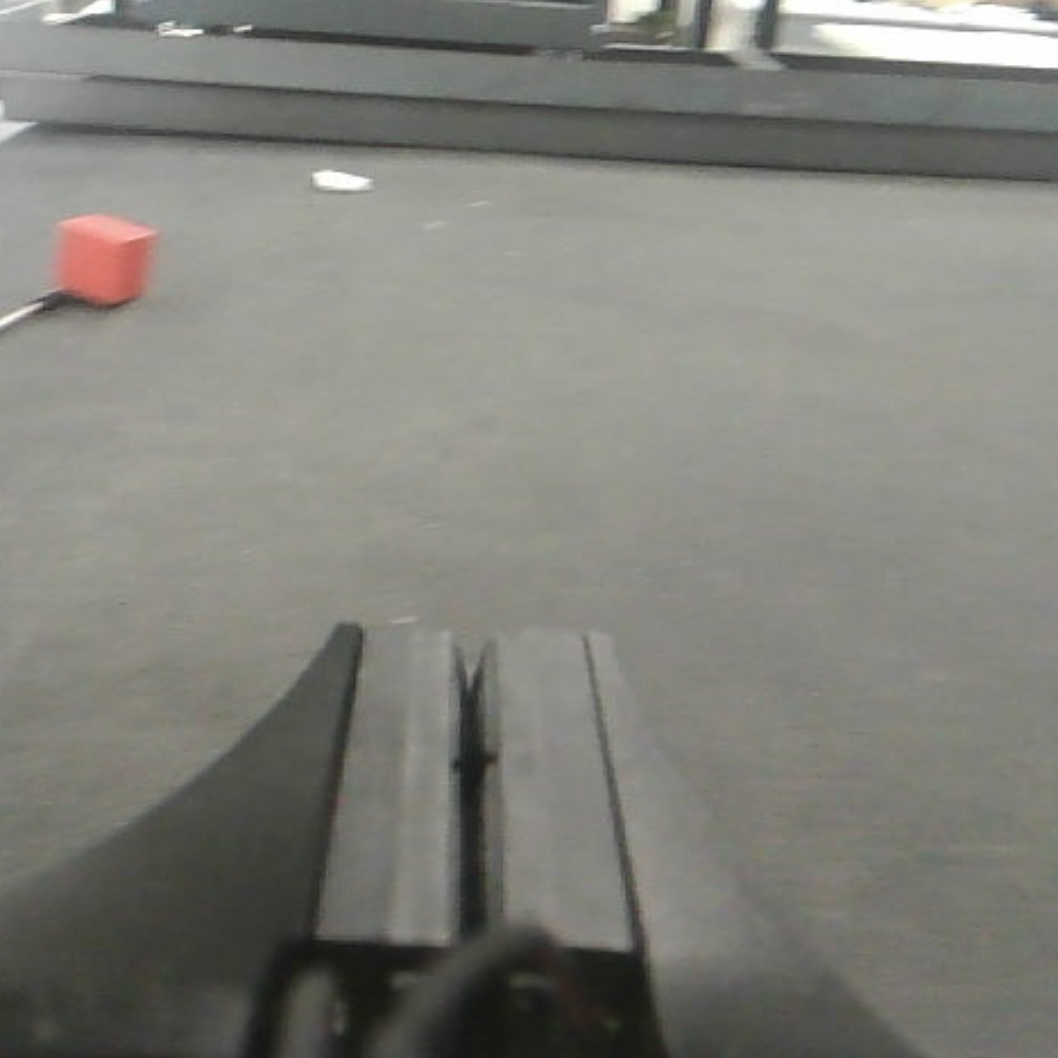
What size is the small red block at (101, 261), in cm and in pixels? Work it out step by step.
True span ≈ 4.6 cm
Opposite edges: (92, 303), (111, 219)
Span in the image = √((111 - 92)² + (303 - 219)²) = 86 px
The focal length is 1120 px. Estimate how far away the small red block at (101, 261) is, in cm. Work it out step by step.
Depth = focal length × true span / span in the image = 1120 × 4.6 / 86 = 59.9 cm
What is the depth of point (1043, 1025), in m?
0.24
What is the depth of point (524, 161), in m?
0.97
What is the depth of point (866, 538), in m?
0.43
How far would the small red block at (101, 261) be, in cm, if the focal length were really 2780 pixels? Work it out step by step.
Depth = focal length × true span / span in the image = 2780 × 4.6 / 86 = 148.7 cm
